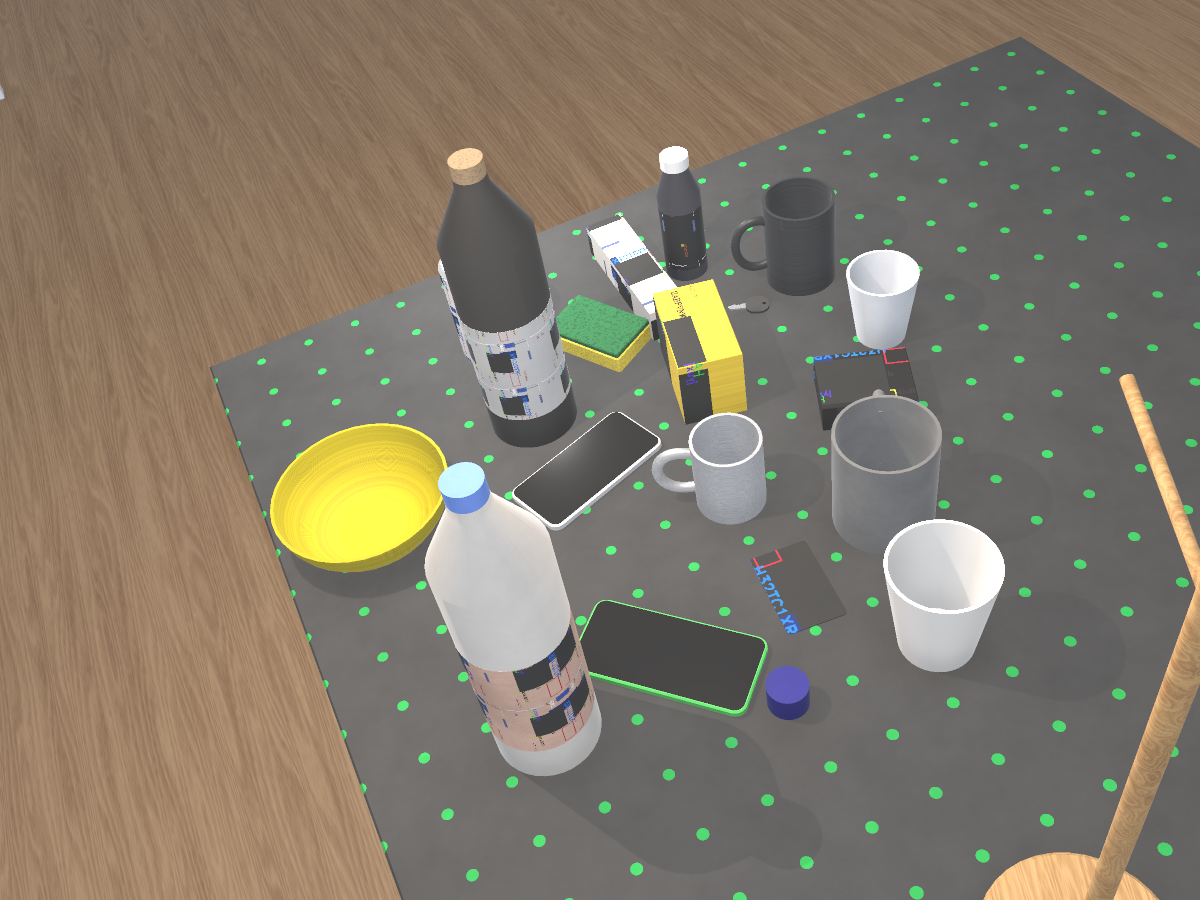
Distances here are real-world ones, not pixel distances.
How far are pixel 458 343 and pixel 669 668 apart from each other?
49.0cm

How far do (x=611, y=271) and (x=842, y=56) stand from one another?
1.98 meters

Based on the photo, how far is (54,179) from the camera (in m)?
3.23

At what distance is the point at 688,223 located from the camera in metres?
1.29

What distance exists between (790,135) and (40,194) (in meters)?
2.40

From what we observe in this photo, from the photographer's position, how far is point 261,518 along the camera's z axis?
7.522 ft

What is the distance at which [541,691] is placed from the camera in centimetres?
88.3

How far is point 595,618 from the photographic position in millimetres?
1055

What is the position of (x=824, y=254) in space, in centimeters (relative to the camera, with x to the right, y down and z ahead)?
(23.4, -20.4, 127.4)

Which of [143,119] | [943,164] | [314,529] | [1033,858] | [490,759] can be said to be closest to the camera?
[1033,858]

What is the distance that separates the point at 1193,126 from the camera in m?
2.67

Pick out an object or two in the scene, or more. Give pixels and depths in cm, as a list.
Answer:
- bowl [360,497]: 119.6 cm
- mug [883,447]: 109.0 cm

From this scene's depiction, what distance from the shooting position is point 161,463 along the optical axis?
7.985ft

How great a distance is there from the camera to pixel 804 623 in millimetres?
1029

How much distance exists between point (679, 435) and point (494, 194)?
30.8cm

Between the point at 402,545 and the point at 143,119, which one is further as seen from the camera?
the point at 143,119

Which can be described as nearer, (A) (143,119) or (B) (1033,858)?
(B) (1033,858)

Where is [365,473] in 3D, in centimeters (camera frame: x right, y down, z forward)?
(-23.1, 2.3, 120.3)
